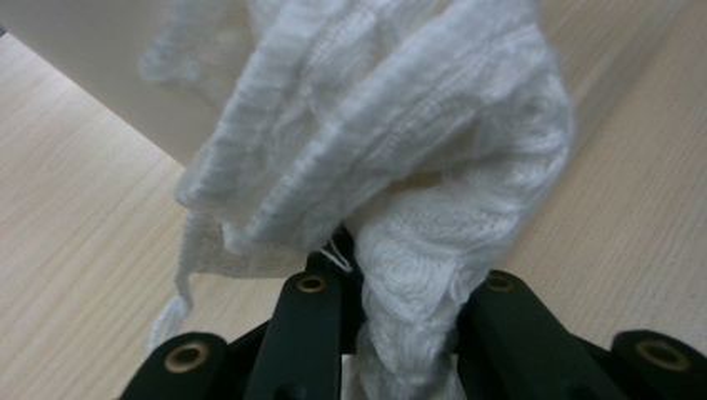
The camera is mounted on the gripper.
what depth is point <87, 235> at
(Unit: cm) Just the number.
19.8
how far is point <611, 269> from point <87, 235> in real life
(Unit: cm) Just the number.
25.4
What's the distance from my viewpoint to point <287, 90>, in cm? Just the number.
6.2
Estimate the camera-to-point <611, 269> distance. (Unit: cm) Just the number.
14.1
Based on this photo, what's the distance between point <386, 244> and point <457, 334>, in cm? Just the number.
2.5
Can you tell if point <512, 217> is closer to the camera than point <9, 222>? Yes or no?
Yes
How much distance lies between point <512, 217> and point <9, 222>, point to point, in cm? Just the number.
27.6
